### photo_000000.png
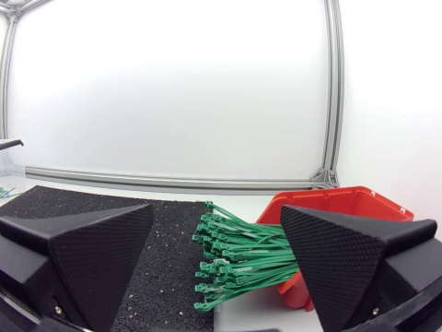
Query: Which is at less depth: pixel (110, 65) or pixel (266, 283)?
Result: Should be pixel (266, 283).
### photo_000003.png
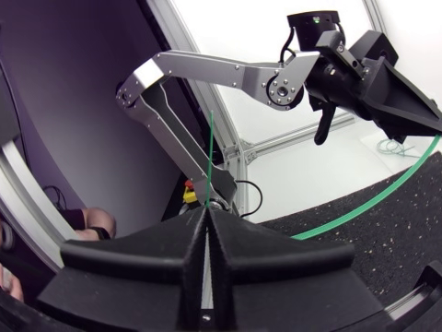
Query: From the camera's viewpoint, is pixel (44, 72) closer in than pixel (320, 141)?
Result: no
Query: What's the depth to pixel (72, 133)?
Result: That's 114.3 cm.
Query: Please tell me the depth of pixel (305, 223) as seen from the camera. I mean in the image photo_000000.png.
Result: Pixel (305, 223) sits about 9.1 cm away.
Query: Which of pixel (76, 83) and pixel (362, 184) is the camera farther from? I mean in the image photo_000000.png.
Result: The more distant is pixel (76, 83).
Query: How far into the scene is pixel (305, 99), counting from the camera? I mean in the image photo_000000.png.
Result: Roughly 59.2 cm from the viewpoint.
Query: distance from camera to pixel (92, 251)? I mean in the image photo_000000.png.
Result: Estimated at 6.1 cm.
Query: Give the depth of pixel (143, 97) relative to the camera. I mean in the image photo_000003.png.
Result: Pixel (143, 97) sits about 32.1 cm away.
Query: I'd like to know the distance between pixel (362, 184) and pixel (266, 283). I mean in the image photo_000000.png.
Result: ~43.3 cm
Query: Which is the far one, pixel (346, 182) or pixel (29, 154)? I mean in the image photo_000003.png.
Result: Pixel (29, 154) is more distant.
